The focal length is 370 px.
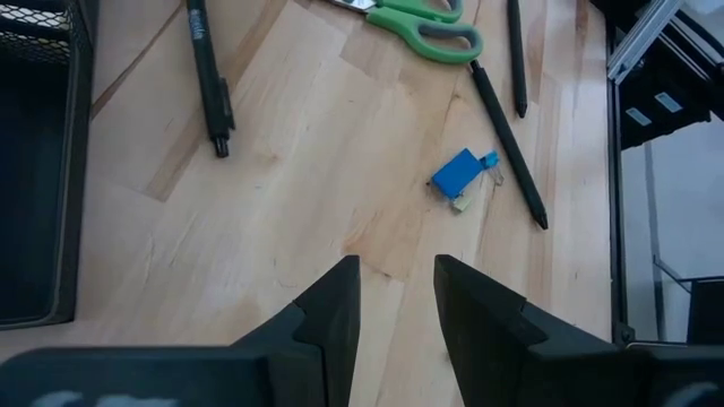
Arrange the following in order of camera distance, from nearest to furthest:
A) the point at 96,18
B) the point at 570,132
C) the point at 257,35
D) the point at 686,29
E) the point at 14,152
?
the point at 14,152 < the point at 96,18 < the point at 257,35 < the point at 570,132 < the point at 686,29

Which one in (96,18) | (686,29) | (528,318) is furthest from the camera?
(686,29)

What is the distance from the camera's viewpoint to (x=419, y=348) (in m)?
0.204

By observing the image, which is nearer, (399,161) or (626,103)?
(399,161)

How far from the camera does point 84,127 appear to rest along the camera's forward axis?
158 mm

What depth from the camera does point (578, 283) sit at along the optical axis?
0.281m

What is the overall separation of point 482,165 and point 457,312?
7.91 inches

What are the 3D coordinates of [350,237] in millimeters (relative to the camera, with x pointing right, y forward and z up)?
(-8, 205, -17)

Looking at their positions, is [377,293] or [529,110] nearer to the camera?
[377,293]

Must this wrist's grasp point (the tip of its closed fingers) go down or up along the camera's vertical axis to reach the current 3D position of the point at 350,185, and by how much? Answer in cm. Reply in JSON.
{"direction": "up", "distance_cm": 3.1}

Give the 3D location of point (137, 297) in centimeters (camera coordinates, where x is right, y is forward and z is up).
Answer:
(-9.6, 15.2, -3.8)

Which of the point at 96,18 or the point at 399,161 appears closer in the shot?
the point at 96,18

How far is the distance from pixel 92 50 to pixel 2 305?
11.5cm

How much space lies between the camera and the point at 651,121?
0.550m

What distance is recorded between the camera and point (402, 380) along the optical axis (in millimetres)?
194

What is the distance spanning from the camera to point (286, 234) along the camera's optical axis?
0.621 ft

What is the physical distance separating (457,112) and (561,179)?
0.114 metres

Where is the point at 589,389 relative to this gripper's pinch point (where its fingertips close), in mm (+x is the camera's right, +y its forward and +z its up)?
(17, -66, -3)

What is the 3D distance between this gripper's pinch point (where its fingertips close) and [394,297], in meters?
0.102

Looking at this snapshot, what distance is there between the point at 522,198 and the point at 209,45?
0.770 ft

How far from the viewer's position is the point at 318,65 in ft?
0.757

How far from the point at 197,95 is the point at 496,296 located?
17.8cm

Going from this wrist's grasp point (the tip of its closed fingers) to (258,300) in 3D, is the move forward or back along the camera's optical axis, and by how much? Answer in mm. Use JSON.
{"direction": "forward", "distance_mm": 64}

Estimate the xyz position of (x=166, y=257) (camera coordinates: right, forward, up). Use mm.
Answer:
(-88, 161, -22)

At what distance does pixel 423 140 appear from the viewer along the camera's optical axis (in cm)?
25.2

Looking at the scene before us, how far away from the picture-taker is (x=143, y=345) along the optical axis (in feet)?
0.487

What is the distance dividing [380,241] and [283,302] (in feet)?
0.215
